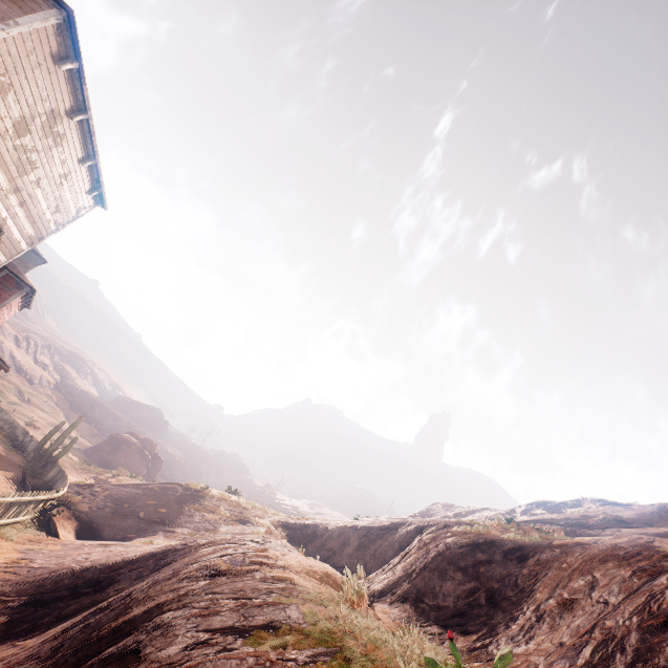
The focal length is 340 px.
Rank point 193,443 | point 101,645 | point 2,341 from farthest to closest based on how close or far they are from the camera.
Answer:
point 193,443 > point 2,341 > point 101,645

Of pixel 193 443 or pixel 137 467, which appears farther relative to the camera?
pixel 193 443

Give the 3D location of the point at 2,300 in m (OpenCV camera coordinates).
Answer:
(-16.02, -1.62, 16.19)

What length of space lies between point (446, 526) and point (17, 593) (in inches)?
449

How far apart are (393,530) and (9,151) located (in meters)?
19.7

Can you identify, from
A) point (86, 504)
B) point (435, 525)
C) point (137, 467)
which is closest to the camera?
point (435, 525)

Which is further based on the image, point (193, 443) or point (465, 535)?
point (193, 443)

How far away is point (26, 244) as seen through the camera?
13342 mm

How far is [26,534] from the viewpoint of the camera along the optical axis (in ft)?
34.4

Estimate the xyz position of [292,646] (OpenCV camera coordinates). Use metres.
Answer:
(-0.34, 2.56, 2.75)

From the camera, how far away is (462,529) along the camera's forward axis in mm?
9757

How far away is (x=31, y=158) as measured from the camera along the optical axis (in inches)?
427

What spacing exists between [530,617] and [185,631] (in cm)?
555

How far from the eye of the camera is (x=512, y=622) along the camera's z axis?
5.59 meters

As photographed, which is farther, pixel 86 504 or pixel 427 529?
pixel 86 504

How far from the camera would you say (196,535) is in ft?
48.8

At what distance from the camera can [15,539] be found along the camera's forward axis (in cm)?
973

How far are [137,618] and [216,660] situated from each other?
1533mm

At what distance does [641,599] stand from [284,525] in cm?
1716

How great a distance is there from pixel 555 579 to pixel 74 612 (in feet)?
27.3

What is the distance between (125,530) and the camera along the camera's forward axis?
14.6m

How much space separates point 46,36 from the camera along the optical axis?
870 cm

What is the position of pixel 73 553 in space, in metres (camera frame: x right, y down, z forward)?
(-6.75, 5.69, 8.71)
